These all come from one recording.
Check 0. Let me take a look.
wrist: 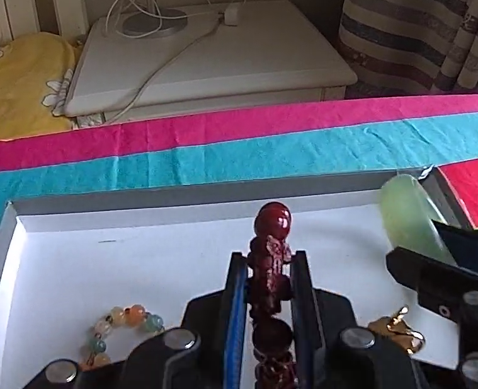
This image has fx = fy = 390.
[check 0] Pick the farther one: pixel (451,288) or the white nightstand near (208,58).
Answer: white nightstand near (208,58)
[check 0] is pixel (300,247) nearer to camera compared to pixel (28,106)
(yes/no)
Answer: Yes.
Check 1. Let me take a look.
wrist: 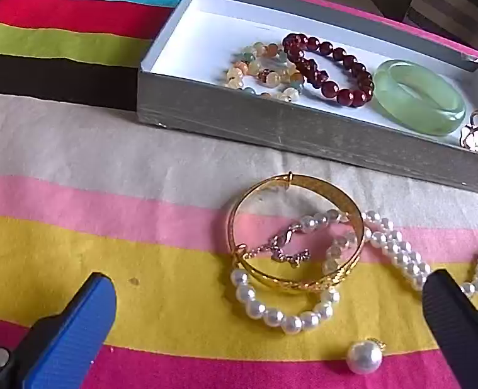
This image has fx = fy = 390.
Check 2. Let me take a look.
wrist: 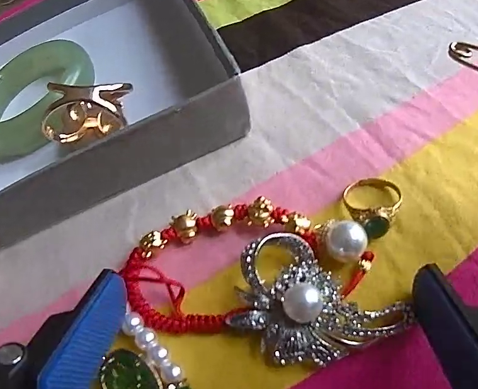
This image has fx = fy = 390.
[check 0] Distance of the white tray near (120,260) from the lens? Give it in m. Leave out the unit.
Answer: 0.229
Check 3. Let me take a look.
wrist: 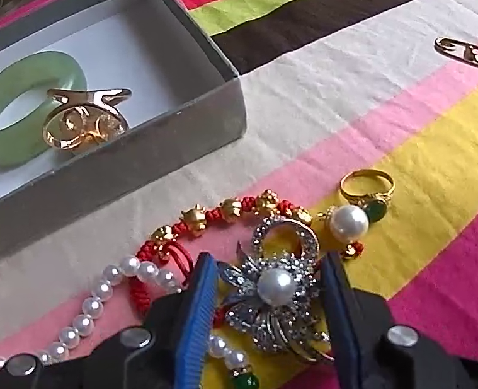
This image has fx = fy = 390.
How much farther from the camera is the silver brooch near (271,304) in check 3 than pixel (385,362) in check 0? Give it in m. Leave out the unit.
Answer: 0.043
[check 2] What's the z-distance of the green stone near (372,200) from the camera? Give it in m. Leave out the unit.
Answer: 0.135
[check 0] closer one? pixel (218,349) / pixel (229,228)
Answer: pixel (218,349)
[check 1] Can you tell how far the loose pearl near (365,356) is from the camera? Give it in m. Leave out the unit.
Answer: 0.129
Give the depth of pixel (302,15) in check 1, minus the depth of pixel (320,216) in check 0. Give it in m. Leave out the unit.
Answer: 0.057
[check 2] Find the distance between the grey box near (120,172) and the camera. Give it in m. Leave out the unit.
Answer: 0.146
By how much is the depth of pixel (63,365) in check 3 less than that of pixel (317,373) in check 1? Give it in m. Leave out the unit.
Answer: 0.058
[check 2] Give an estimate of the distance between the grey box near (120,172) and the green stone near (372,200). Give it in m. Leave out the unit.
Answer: 0.095
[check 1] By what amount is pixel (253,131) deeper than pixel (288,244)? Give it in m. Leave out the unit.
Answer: 0.030
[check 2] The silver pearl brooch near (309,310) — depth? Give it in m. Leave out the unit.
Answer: 0.107
